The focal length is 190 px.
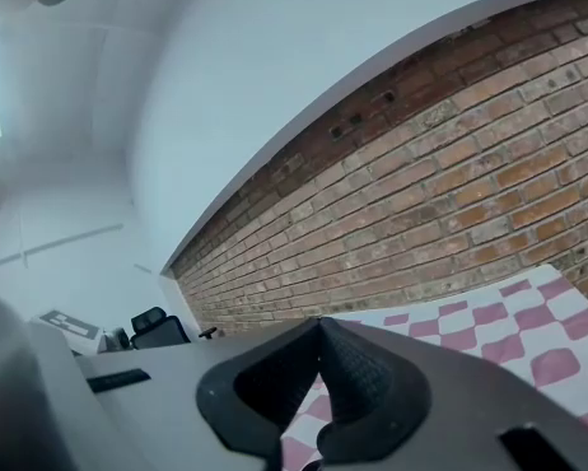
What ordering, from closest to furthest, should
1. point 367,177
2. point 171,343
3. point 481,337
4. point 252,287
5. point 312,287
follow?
point 481,337 → point 367,177 → point 312,287 → point 252,287 → point 171,343

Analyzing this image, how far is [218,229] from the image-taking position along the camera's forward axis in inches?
44.84

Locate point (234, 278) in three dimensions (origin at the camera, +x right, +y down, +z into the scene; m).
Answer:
(-0.364, 0.260, 1.171)

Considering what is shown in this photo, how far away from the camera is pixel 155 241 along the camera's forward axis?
5.605 ft

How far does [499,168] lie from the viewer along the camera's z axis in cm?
30.2

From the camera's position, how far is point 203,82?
2.336 feet

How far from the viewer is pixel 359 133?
0.512 metres

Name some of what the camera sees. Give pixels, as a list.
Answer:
- cloth (527, 341)

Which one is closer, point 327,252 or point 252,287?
point 327,252

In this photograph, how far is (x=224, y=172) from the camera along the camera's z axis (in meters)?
0.736

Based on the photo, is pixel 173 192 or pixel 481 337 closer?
pixel 481 337

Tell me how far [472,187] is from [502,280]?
0.923 feet

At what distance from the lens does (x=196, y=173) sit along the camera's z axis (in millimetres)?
885

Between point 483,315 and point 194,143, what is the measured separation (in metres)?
1.246

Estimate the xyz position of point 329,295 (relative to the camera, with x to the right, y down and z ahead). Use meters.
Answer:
(0.136, 0.245, 0.749)

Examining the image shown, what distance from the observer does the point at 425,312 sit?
0.464 m

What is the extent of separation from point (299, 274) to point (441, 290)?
54.1cm

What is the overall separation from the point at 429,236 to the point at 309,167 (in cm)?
45.1
